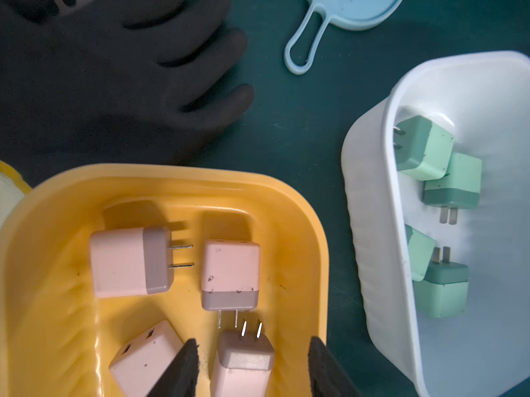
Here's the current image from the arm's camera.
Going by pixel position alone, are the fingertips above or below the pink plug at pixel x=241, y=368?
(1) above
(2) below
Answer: (1) above
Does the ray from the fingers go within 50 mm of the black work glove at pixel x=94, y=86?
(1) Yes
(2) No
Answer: (2) No
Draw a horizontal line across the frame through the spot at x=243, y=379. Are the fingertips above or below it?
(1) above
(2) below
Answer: (1) above
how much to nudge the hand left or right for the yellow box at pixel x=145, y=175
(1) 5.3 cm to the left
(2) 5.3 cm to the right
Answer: (1) 5.3 cm to the left
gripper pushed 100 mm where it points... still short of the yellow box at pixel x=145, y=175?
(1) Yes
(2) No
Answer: (2) No
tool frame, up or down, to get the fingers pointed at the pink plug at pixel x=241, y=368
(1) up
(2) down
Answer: (2) down
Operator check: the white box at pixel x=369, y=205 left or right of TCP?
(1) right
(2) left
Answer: (1) right
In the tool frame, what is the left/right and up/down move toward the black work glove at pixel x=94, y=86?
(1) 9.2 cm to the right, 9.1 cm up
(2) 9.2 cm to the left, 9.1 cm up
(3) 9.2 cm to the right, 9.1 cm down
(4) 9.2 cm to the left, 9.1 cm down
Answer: (2) 9.2 cm to the left, 9.1 cm up
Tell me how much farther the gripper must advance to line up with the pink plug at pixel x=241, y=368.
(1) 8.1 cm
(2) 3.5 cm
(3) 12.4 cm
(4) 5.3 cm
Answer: (2) 3.5 cm
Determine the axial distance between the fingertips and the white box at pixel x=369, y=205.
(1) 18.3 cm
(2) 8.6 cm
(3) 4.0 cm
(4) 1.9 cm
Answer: (2) 8.6 cm
